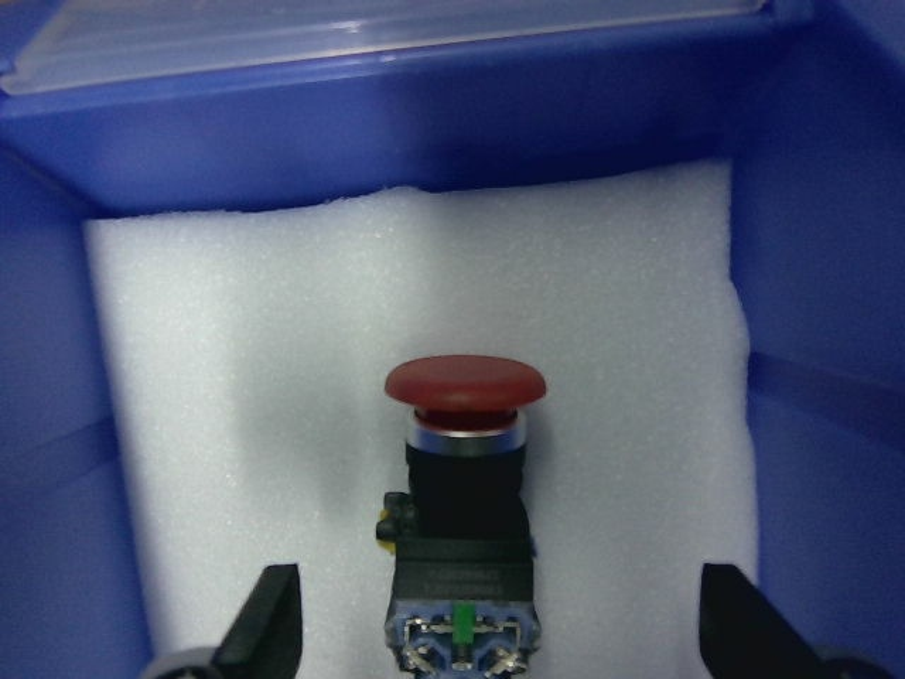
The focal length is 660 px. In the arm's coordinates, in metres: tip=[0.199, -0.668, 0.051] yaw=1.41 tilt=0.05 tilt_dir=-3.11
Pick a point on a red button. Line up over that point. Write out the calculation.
Red button: pixel (465, 483)
Spot straight below the gripper: (507, 577)
Error right in the picture ~ -0.010 m
Error up in the picture ~ 0.025 m
Picture right, in the arm's axes = (cos(yaw), sin(yaw)) = (cos(1.41), sin(1.41)) = (0.160, 0.987)
Picture up, in the arm's axes = (-sin(yaw), cos(yaw)) = (-0.987, 0.160)
Move = error right * picture right + error up * picture up = -0.010 * (0.160, 0.987) + 0.025 * (-0.987, 0.160) = (-0.026, -0.006) m
Goal = tip + move = (0.199, -0.668) + (-0.026, -0.006) = (0.173, -0.674) m
Length of the move = sqrt((-0.026)**2 + (-0.006)**2) = 0.027 m
Already lined up (within 0.02 m)? 0.027 >= 0.02, so no
